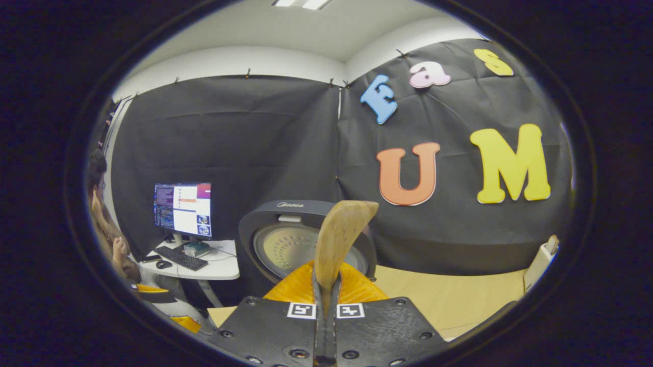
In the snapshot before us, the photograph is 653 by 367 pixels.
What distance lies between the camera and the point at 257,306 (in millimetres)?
63

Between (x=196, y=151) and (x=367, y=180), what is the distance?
3.953ft

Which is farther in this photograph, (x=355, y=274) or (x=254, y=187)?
(x=254, y=187)

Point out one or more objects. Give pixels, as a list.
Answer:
- cooker lid (285, 244)

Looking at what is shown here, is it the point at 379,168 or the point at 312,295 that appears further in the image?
the point at 379,168

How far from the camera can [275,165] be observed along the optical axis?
107.4 centimetres

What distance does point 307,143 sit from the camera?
1.129 meters

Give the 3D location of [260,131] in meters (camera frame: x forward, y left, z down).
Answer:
(1.053, 0.466, -0.551)

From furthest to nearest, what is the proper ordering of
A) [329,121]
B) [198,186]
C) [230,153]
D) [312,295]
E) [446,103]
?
[329,121]
[230,153]
[198,186]
[446,103]
[312,295]

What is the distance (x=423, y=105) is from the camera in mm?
623

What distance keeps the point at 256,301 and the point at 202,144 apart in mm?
1320

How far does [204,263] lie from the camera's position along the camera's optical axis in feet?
1.972

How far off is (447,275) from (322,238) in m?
0.757

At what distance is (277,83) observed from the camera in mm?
1043

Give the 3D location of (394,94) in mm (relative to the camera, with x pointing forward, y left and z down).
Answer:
(769, -419, -722)

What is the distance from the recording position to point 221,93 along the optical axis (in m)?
0.903

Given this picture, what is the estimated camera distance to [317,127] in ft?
3.795

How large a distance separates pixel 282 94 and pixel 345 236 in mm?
1425
